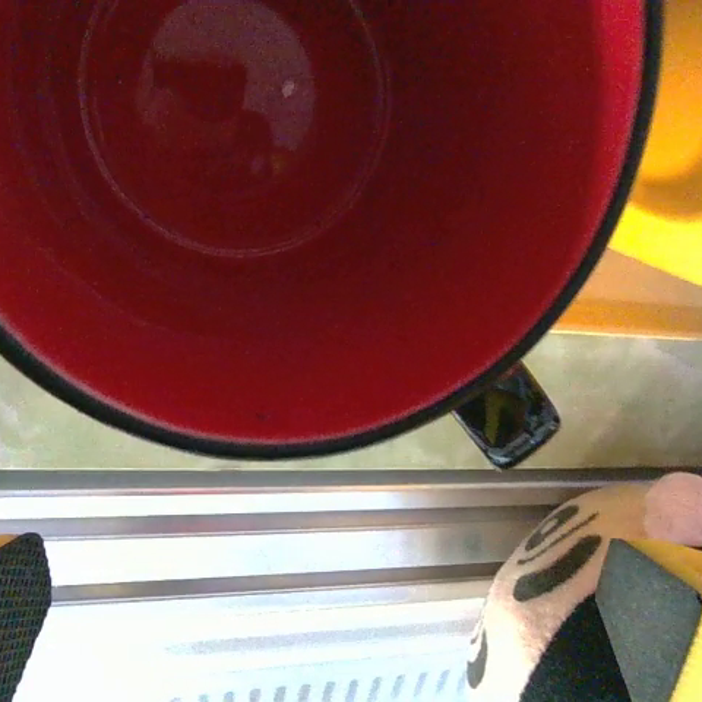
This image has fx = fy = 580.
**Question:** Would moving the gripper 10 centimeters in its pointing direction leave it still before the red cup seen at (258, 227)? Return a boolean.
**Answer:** False

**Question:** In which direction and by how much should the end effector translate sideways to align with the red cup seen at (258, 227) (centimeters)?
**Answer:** Left 1.7 centimeters.

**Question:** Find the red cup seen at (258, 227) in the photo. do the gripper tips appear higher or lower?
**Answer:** Lower.

